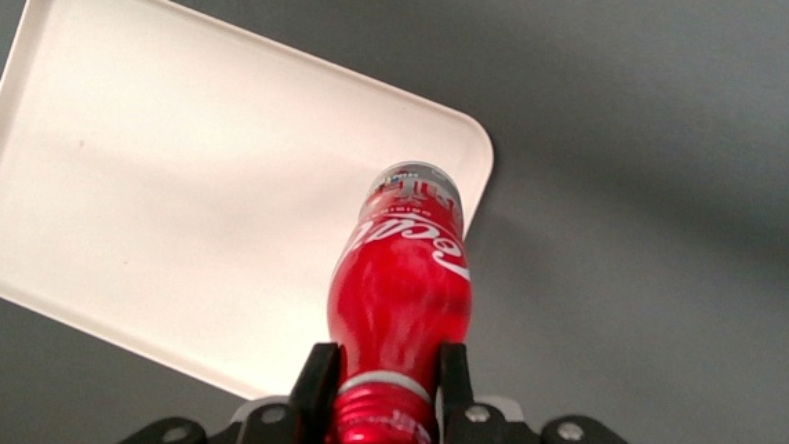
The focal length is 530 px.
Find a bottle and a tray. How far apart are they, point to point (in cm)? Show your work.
Bottle: at (400, 299), depth ≈ 15.4 cm
Tray: at (177, 166), depth ≈ 41.4 cm
Offset in the image plane ≈ 18.8 cm
Depth offset = 41.4 − 15.4 = 26.0 cm
Straight-line distance = √(offset in the image plane² + depth offset²) = √(18.8² + 26.0²) = 32.1 cm
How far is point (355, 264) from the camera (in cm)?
17.0
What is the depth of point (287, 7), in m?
0.406
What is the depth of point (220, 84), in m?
0.410
